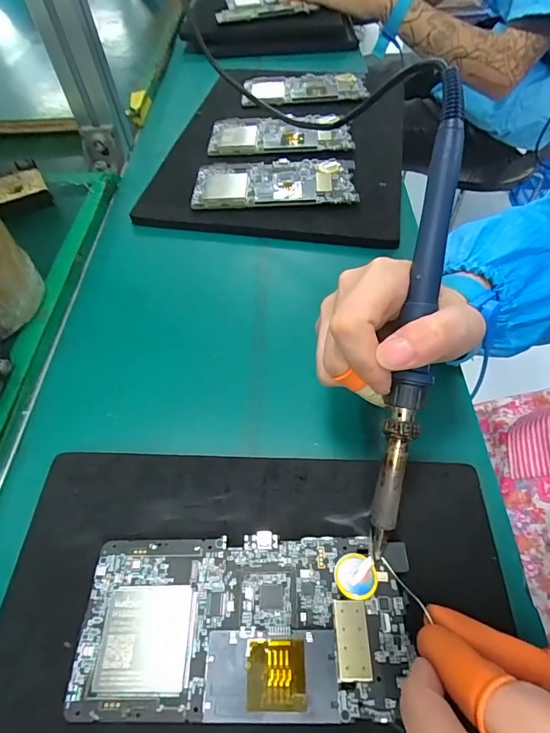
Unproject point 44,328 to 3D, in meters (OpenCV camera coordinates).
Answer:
(-0.171, -0.029, 0.301)

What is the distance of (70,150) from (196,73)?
0.247 metres

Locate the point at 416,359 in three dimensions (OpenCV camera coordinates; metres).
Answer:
(0.064, -0.003, 0.182)

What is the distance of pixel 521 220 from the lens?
27.7cm

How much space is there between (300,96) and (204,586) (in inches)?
20.98

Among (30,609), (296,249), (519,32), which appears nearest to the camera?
(30,609)

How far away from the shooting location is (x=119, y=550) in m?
0.211

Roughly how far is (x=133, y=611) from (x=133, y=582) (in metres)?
0.013

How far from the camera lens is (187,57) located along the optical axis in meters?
0.647

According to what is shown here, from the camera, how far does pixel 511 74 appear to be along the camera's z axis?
63.7 centimetres

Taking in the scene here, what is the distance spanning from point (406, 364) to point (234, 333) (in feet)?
0.842

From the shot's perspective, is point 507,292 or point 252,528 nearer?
point 252,528

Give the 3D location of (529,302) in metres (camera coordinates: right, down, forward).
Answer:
(0.165, -0.042, 0.263)

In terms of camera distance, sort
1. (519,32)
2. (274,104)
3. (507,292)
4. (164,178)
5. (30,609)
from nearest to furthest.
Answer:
(30,609)
(507,292)
(164,178)
(274,104)
(519,32)

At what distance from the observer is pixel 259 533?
0.213 metres

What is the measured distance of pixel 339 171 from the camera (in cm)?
39.3

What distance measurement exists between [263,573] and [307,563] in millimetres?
22

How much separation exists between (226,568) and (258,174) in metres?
0.353

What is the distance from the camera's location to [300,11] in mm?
623

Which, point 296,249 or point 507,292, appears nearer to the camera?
point 507,292

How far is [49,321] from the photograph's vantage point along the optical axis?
0.308m

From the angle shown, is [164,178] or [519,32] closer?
[164,178]

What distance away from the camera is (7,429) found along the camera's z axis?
10.34 inches
